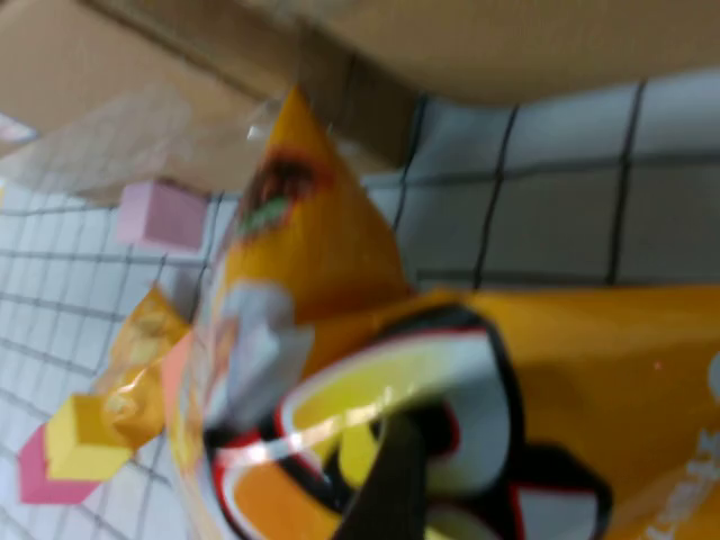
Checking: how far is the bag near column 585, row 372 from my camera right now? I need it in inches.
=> 4.3 in
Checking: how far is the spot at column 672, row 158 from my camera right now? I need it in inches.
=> 8.3 in
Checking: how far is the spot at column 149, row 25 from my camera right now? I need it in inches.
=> 8.0 in
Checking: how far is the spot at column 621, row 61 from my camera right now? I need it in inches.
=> 8.2 in
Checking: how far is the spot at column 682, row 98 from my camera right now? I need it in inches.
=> 8.4 in
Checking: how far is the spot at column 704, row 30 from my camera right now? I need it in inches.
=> 7.3 in
